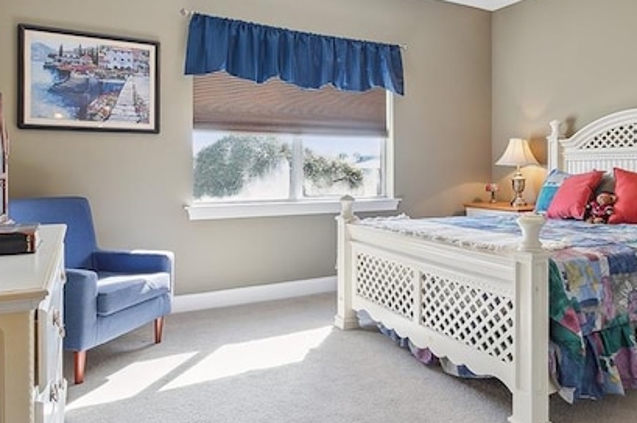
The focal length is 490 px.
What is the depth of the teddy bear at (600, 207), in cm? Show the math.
Opposite edges: (601, 191), (601, 223)
True size ≈ 22.6 cm
Size in the image = 223 - 191 = 32 px
Depth = focal length × true size / size in the image = 490 × 22.6 / 32 = 346.1 cm
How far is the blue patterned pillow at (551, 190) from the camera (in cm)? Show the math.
Opposite edges: (560, 170), (536, 212)
True size ≈ 40.0 cm
Size in the image = √((560 - 536)² + (212 - 170)²) = 48 px
Depth = focal length × true size / size in the image = 490 × 40.0 / 48 = 408.3 cm
